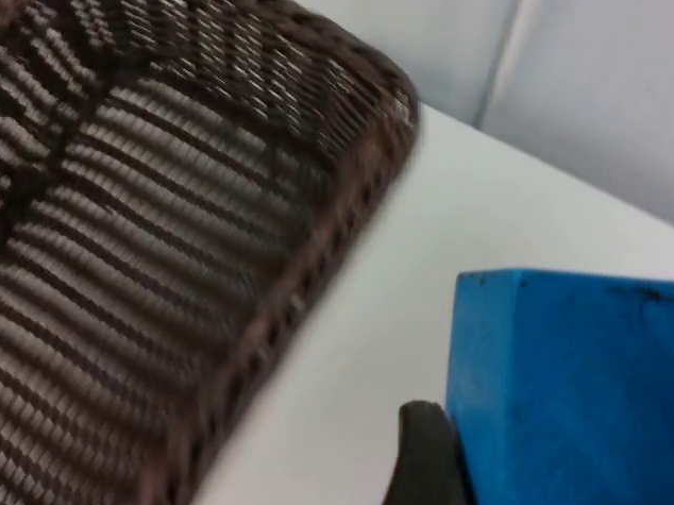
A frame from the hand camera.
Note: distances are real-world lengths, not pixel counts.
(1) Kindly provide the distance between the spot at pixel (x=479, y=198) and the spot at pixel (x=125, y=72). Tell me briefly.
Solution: Somewhere around 30.5 centimeters.
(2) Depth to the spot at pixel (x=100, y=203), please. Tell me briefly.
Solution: 48.1 centimeters.
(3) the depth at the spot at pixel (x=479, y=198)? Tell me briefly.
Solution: About 51.2 centimeters.
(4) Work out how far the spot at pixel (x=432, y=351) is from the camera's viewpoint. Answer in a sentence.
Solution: I'd say 44.2 centimeters.
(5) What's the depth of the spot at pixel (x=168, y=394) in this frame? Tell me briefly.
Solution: Estimated at 41.0 centimeters.
